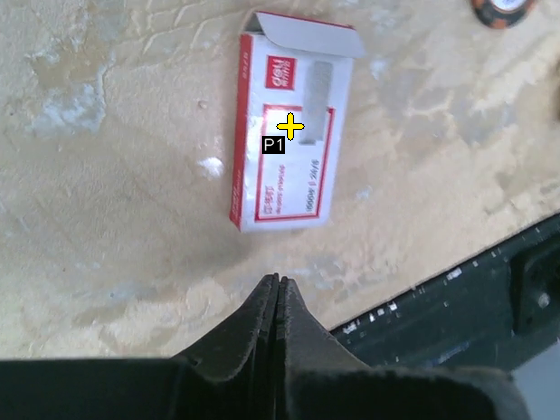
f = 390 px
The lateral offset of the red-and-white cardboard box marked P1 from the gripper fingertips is 5 millimeters right.
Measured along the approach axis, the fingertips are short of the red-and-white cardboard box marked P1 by 33 millimeters.
